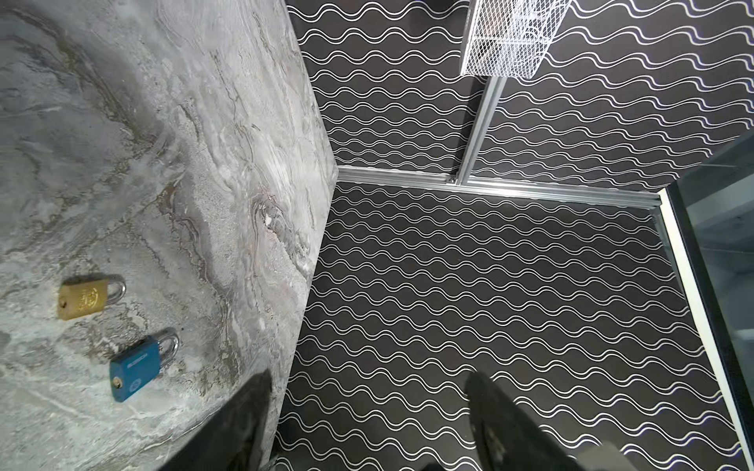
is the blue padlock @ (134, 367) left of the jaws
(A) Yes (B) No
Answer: A
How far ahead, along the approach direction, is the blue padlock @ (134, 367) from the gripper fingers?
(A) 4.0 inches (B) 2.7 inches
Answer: A
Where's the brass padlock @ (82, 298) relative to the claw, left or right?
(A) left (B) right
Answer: A
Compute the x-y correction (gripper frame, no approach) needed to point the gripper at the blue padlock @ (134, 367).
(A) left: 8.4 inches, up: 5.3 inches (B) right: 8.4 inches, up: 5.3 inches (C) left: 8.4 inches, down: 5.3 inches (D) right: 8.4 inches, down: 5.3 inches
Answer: C
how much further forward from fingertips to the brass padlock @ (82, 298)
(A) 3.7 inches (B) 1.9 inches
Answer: A
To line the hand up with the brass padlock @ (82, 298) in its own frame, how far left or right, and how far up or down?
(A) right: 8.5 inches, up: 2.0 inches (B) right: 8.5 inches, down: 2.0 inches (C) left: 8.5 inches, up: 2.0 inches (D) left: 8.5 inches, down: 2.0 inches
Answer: D
